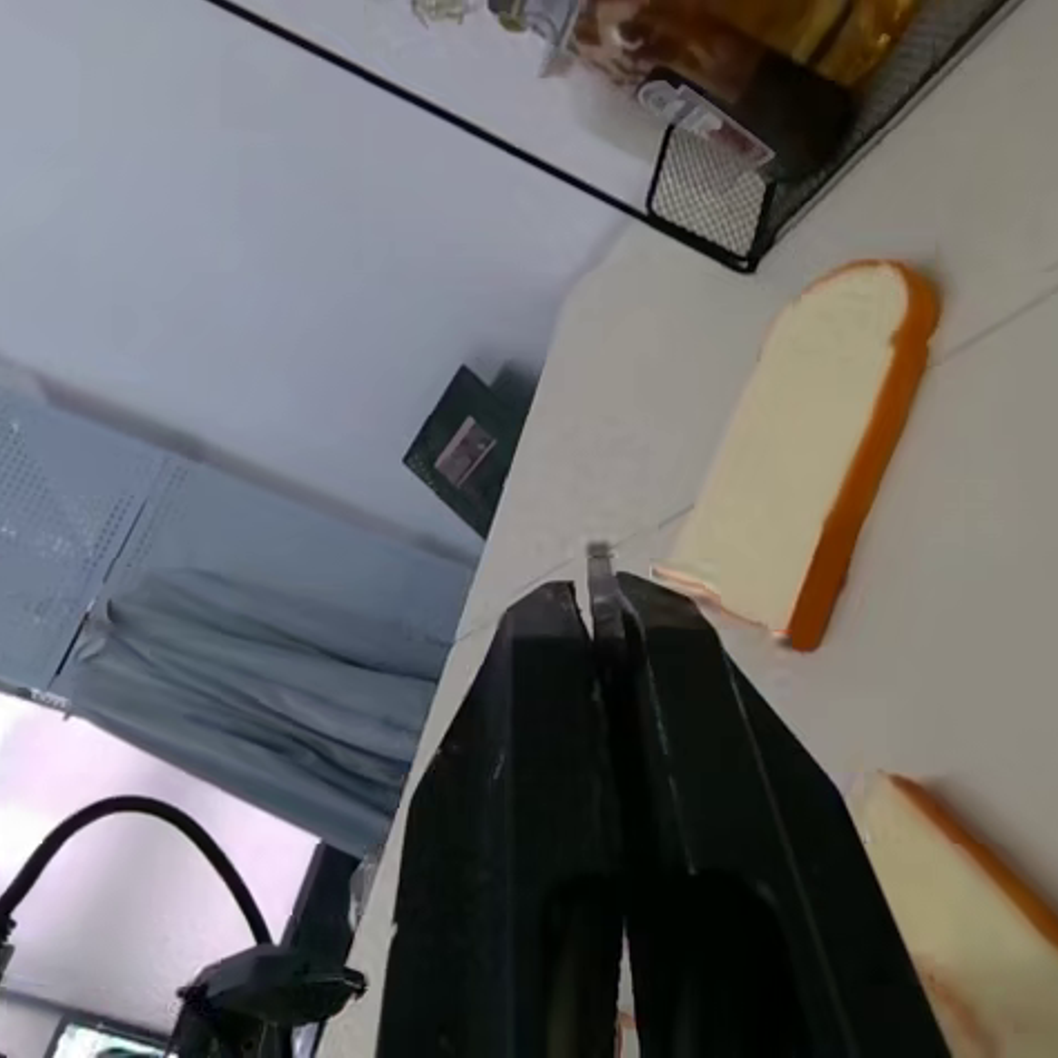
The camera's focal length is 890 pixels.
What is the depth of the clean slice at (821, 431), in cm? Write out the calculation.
Physical size ≈ 12.9 cm
Opposite edges: (734, 615), (901, 264)
Size in the image = sqrt((901 - 734)^2 + (615 - 264)^2) = 389 px
Distance = focal length * physical size / size in the image = 890 * 12.9 / 389 = 29.5 cm
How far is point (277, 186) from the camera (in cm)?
89.3
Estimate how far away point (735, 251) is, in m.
0.437
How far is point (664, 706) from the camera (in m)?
0.069
